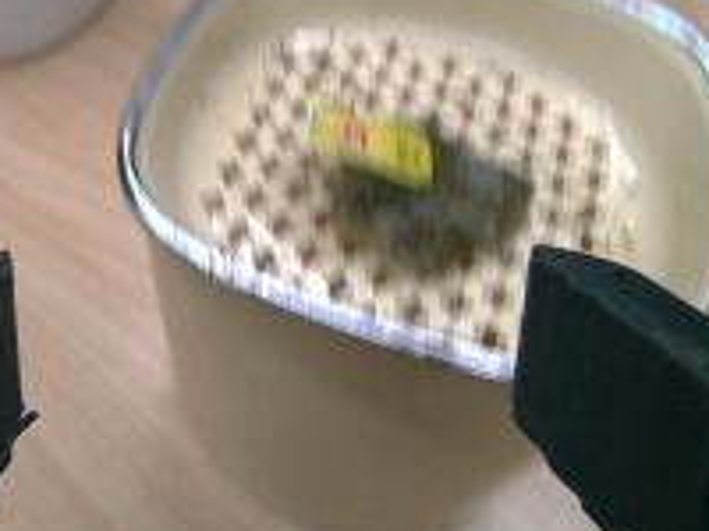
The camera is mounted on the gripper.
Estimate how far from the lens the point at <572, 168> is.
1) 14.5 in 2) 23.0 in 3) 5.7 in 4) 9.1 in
4
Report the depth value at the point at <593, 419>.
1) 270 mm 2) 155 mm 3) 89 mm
3
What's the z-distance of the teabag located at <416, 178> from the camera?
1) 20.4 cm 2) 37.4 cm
1
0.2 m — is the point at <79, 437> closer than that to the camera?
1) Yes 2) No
2
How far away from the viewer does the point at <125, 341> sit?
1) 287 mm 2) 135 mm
1
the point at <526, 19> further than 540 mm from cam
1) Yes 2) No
2
